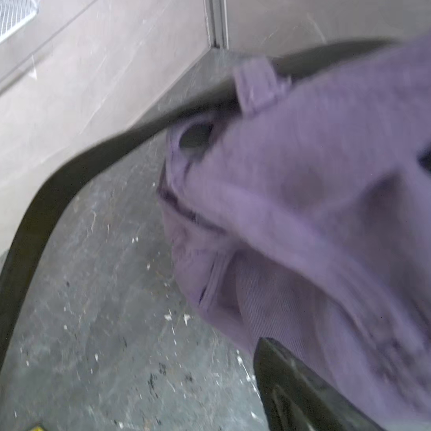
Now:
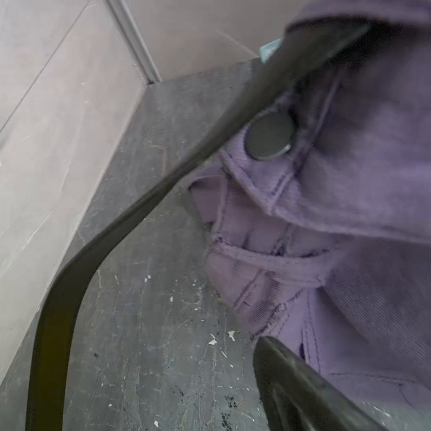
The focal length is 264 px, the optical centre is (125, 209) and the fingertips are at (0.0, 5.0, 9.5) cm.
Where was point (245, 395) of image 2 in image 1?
[176, 370]
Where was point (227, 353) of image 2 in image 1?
[175, 331]
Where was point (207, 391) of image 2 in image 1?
[146, 352]
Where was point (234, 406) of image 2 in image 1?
[163, 373]
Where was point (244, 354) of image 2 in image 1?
[189, 338]
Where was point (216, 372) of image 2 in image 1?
[160, 342]
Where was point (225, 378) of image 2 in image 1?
[165, 349]
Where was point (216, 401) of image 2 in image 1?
[150, 362]
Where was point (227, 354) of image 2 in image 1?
[175, 332]
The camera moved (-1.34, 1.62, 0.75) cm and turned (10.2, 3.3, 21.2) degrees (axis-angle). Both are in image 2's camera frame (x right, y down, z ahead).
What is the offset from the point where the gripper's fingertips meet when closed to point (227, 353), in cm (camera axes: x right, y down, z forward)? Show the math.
Same point in image 1: (175, 331)
Lens distortion: small, but non-square pixels can throw off triangulation
Depth by eye ~ 31.0 cm
Right of the camera ~ 11.9 cm
Down from the camera ~ 15.8 cm
Offset = (right, down, depth) - fingertips = (11.9, 15.8, 31.0) - (0.0, 5.0, 9.5) = (11.9, 10.8, 21.5) cm
Would the fingertips close on that exact spot? no
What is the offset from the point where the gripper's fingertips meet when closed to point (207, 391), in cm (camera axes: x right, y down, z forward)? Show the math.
Same point in image 1: (146, 352)
Lens distortion: small, but non-square pixels can throw off triangulation
Depth by eye ~ 30.3 cm
Right of the camera ~ 9.4 cm
Down from the camera ~ 19.6 cm
Offset = (right, down, depth) - fingertips = (9.4, 19.6, 30.3) - (0.0, 5.0, 9.5) = (9.4, 14.6, 20.8) cm
Would the fingertips close on that exact spot? no
